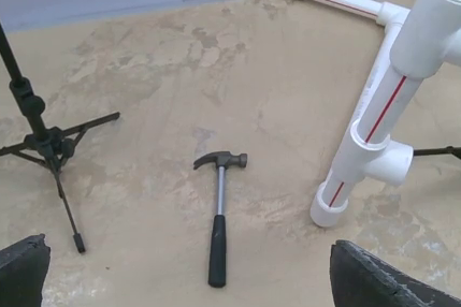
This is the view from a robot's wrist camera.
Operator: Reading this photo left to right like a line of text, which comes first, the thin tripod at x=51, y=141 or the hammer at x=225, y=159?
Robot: The thin tripod.
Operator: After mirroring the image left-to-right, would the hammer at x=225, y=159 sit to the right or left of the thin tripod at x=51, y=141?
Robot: Left.
